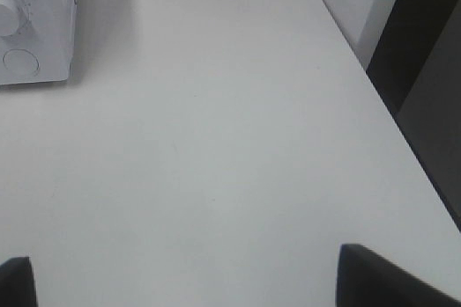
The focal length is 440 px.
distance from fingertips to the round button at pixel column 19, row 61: 42.3 cm
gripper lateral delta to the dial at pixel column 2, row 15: 16.0 cm to the left
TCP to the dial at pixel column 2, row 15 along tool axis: 34.3 cm
